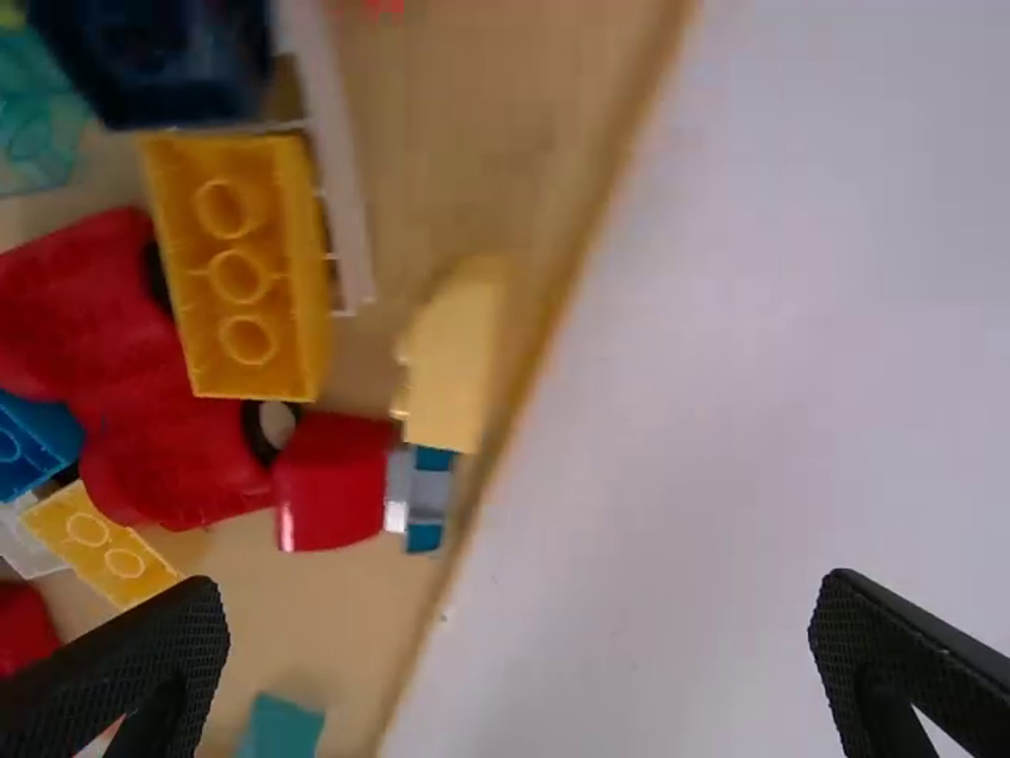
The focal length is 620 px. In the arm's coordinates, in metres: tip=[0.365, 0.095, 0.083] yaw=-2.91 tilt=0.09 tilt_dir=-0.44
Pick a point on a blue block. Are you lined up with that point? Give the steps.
Blue block: at (40, 433)
Going straight down, the gripper lands at: (545, 357)
Error right in the picture ≈ -0.152 m
Error up in the picture ≈ -0.017 m
Picture right, in the arm's axes = (cos(yaw), sin(yaw)) = (cos(-2.91), sin(-2.91)) = (-0.973, -0.230)
Picture up, in the arm's axes = (-sin(yaw), cos(yaw)) = (0.230, -0.973)
Move = error right · picture right + error up · picture up = -0.152 · (-0.973, -0.230) + (-0.017) · (0.230, -0.973) = (0.144, 0.052) m
Goal = tip + move = (0.365, 0.095) + (0.144, 0.052) = (0.509, 0.147) m
Distance to move = √(0.144² + 0.052²) = 0.153 m
Lined up (within 0.02 m)? 0.153 ≥ 0.02, so no
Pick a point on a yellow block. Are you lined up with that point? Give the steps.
Yellow block: at (237, 206)
Going straight down, the gripper lands at: (545, 357)
Error right in the picture ≈ -0.074 m
Error up in the picture ≈ 0.051 m
Picture right, in the arm's axes = (cos(yaw), sin(yaw)) = (cos(-2.91), sin(-2.91)) = (-0.973, -0.230)
Picture up, in the arm's axes = (-sin(yaw), cos(yaw)) = (0.230, -0.973)
Move = error right · picture right + error up · picture up = -0.074 · (-0.973, -0.230) + 0.051 · (0.230, -0.973) = (0.084, -0.033) m
Goal = tip + move = (0.365, 0.095) + (0.084, -0.033) = (0.449, 0.062) m
Distance to move = √(0.084² + (-0.033)²) = 0.090 m
Lined up (within 0.02 m)? 0.090 ≥ 0.02, so no
